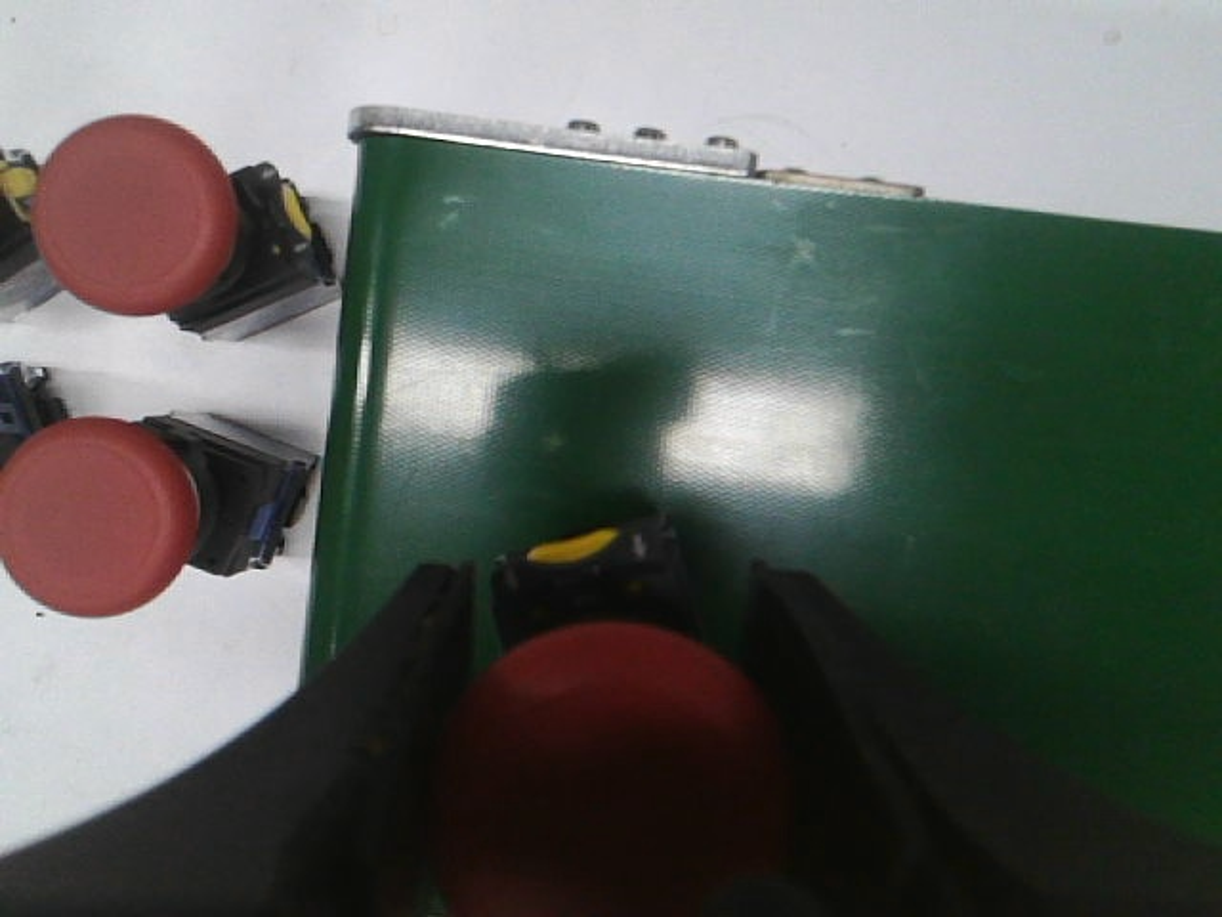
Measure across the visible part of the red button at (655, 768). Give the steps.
True size ≈ 3.7 cm
Edges: (438, 768), (781, 768)
Apparent size = 781 − 438 = 343 px
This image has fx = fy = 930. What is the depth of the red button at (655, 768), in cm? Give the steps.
Distance = focal length × true size ÷ apparent size = 930 × 3.7 ÷ 343 = 10.0 cm
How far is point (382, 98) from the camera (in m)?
0.25
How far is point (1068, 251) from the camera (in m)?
0.19
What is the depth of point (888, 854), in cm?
7.7
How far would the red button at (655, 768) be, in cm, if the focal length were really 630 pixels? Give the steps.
Distance = focal length × true size ÷ apparent size = 630 × 3.7 ÷ 343 = 6.8 cm
